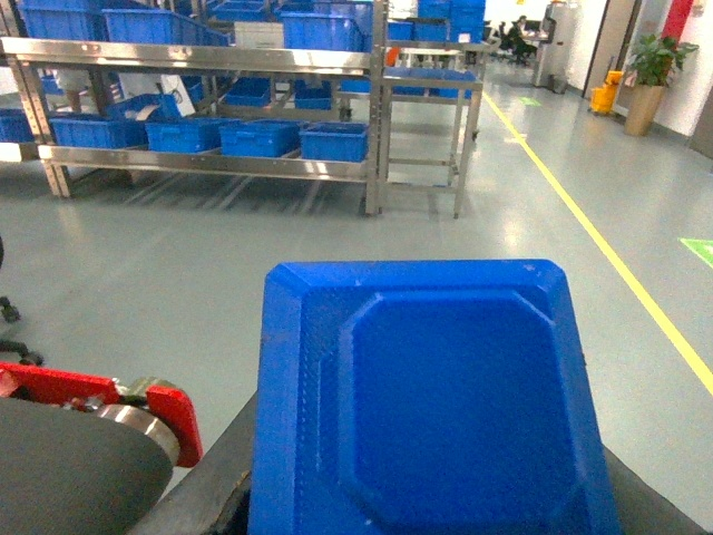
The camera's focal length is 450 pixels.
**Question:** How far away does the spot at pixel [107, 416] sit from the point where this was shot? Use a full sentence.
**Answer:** The camera sees the spot at pixel [107, 416] at a depth of 370 millimetres.

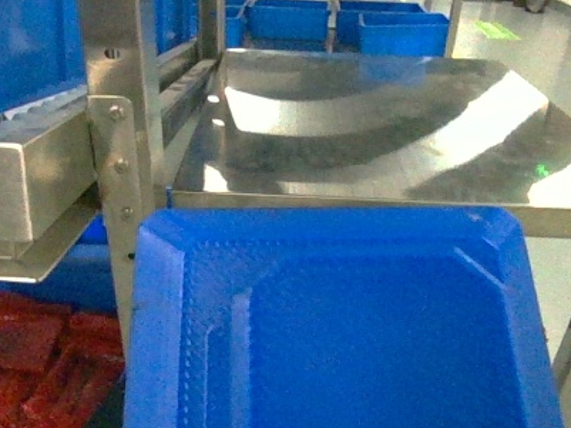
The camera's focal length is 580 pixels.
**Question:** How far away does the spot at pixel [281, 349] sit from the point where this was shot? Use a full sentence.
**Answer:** The camera sees the spot at pixel [281, 349] at a depth of 62 millimetres.

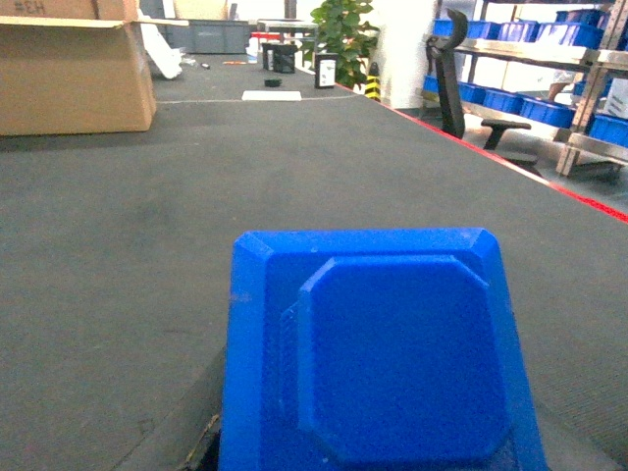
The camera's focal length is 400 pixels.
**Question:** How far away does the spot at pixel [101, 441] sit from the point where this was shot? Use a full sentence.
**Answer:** The camera sees the spot at pixel [101, 441] at a depth of 293 millimetres.

